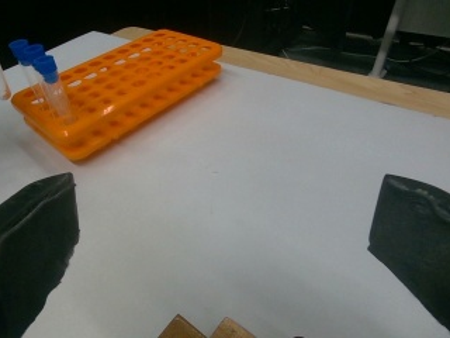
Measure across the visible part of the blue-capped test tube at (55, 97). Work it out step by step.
True size ~ 6.5 cm
Edge pixels: (41, 56), (66, 125)
Size in pixels = sqrt((66 - 41)**2 + (125 - 56)**2) = 73 px
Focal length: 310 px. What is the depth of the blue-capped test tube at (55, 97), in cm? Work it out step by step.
Distance = focal length * true size / size in pixels = 310 * 6.5 / 73 = 27.6 cm
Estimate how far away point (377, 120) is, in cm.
33.4
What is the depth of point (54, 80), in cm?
26.4
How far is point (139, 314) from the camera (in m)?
0.206
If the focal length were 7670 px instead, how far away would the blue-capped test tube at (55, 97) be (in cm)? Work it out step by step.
Distance = focal length * true size / size in pixels = 7670 * 6.5 / 73 = 682.9 cm
